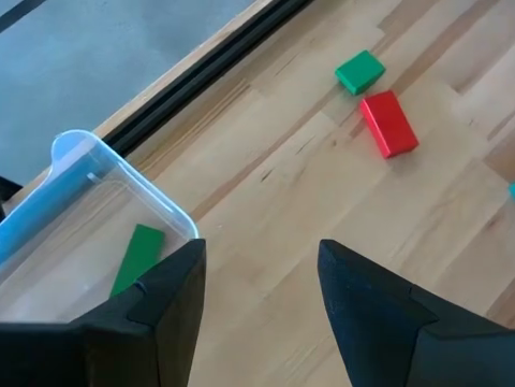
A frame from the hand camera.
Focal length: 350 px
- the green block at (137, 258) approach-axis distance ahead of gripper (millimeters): 162
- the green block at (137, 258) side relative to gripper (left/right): left
